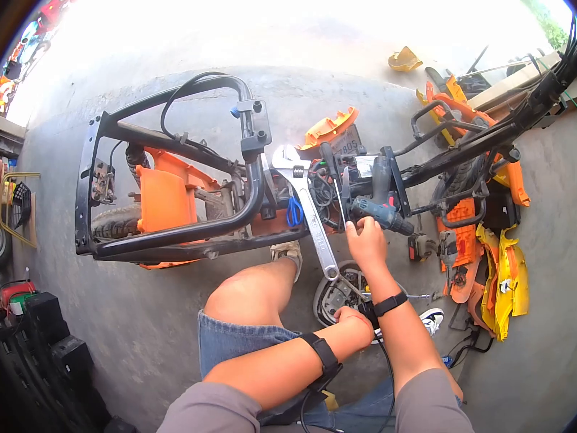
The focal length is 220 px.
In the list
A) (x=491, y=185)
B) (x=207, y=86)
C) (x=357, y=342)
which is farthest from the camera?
(x=491, y=185)

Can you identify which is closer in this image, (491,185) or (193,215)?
(193,215)

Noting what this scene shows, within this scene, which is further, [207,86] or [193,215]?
[193,215]

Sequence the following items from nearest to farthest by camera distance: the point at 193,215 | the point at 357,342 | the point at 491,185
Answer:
the point at 357,342, the point at 193,215, the point at 491,185

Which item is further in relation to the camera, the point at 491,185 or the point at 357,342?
the point at 491,185

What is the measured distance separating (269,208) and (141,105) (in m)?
0.37

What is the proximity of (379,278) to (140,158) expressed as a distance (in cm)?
52.8

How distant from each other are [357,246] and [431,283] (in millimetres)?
751

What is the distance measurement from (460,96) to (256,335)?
4.697 feet

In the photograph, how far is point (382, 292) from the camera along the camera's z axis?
391mm

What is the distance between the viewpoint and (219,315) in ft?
0.91

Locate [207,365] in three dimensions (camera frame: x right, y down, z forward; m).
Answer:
(-0.133, 0.234, 0.278)

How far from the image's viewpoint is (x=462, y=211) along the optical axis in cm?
86.8

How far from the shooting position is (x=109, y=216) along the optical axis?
0.40 metres

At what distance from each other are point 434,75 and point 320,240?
1636 millimetres

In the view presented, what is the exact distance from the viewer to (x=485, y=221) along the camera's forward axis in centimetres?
78.3

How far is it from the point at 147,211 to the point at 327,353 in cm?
37.1

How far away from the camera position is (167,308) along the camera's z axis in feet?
2.50

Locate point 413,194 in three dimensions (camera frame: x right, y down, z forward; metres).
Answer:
(0.553, -0.099, 0.875)

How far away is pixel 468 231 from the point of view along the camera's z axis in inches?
33.94

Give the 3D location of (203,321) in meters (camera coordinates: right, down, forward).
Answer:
(-0.127, 0.154, 0.285)

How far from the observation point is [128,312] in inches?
28.68

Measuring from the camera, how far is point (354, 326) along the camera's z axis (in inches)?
12.30
